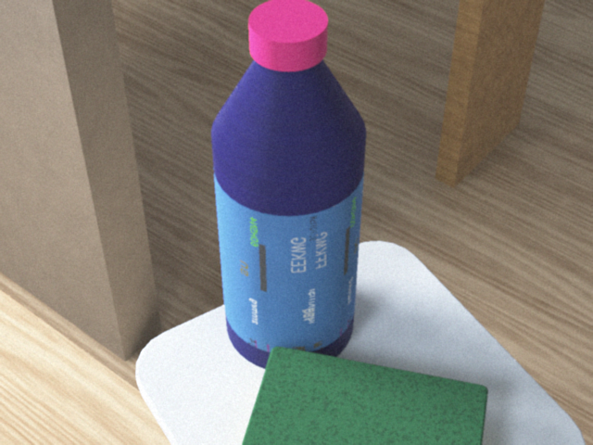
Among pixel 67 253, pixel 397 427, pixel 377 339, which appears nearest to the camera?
pixel 397 427

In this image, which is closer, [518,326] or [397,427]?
[397,427]

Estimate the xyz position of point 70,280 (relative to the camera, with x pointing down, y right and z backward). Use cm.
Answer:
(10.2, -39.8, -171.4)

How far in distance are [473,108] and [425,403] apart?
1605 mm

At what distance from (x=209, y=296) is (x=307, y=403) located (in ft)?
4.807

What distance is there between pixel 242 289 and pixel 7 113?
1155mm

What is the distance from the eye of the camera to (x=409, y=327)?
492mm

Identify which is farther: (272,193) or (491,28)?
(491,28)

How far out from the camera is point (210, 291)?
1892mm

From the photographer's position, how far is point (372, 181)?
211.7 centimetres

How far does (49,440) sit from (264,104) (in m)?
0.477

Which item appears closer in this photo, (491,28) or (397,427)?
(397,427)

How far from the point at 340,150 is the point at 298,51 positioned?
0.047 metres

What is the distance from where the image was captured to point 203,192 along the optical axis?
2091 mm

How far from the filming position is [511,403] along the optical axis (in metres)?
0.459

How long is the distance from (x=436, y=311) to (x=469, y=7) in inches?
54.83

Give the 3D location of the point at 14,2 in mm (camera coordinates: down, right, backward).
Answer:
(-293, -376, -1294)

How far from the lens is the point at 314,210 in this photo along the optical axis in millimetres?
396

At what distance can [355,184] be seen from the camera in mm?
404

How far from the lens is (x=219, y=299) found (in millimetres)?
1877

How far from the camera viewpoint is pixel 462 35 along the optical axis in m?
1.843

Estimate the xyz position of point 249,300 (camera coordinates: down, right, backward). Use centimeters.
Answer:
(3.6, -2.1, -44.2)

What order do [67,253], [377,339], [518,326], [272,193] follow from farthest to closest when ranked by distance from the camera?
[518,326] > [67,253] > [377,339] > [272,193]
